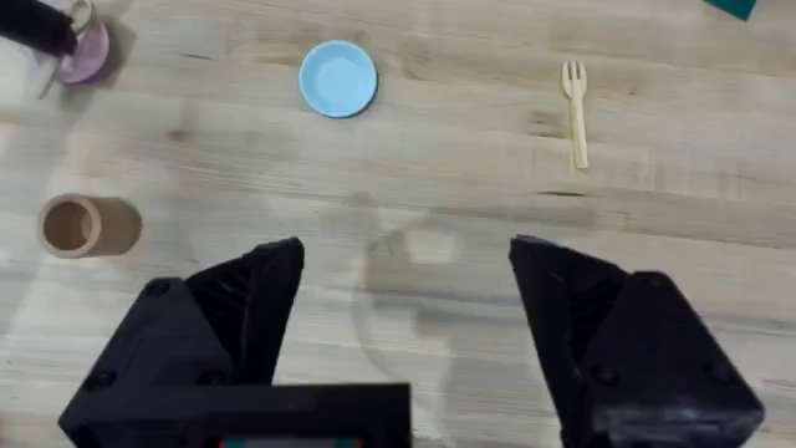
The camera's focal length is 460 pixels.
[request] What's the tan container at [91, 224]'s width in inches? Leave out the unit.
[reply] 2.2
[request] How far is the fork at [575, 111] from where the picture was taken in inches? Leave out the unit.
[reply] 18.8
